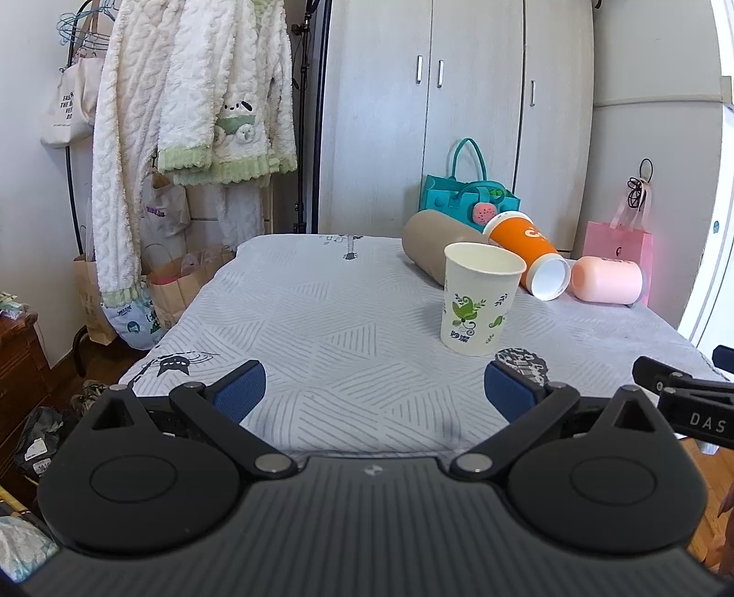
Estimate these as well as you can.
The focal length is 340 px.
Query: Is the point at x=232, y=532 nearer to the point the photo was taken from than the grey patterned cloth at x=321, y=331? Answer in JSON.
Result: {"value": true}
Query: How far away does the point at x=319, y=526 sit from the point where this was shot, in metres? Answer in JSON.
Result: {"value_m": 0.043}
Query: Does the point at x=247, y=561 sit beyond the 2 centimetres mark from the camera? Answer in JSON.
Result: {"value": true}
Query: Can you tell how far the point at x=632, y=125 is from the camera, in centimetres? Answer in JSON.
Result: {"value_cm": 82.7}
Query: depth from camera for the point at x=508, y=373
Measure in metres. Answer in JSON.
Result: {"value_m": 0.116}
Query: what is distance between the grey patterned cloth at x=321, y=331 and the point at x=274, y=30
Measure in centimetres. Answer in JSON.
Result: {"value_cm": 91.9}
